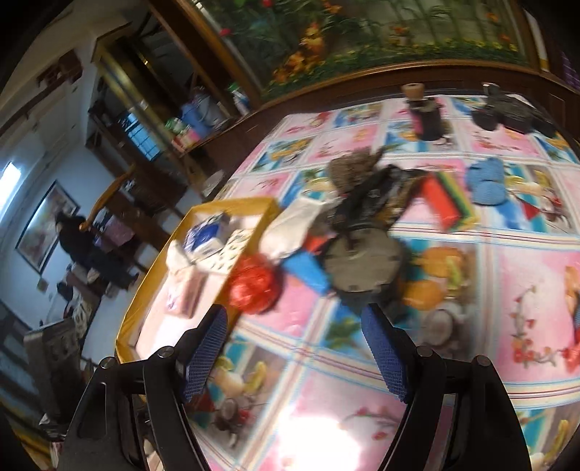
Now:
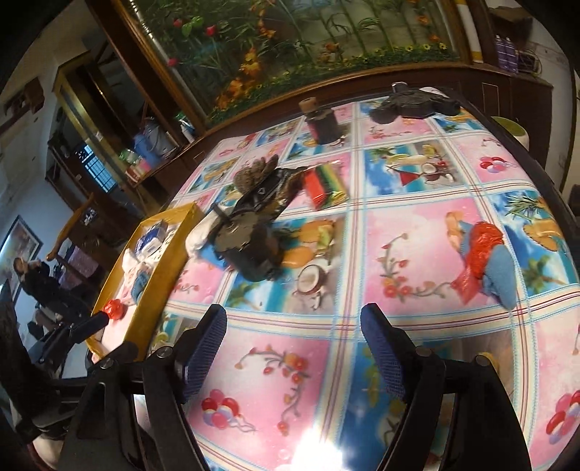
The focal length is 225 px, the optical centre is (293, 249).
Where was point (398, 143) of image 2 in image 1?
[510, 160]
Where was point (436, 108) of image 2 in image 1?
[536, 125]
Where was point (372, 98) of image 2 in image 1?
[459, 94]
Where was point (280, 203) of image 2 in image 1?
[394, 212]
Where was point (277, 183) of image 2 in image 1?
[390, 185]
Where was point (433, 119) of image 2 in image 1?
[535, 137]
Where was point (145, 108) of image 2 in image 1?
[194, 79]
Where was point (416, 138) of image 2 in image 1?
[526, 159]
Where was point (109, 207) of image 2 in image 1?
[152, 174]
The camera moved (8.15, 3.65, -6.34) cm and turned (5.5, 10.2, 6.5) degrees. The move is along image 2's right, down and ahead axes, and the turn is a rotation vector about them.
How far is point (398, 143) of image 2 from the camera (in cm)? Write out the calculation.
Same point in image 1: (510, 160)
Lens distortion: too large to triangulate
Depth by eye ≈ 30.7 cm
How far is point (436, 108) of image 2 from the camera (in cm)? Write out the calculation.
Same point in image 1: (536, 125)
Lens distortion: too large to triangulate
Depth by eye ≈ 31.1 cm
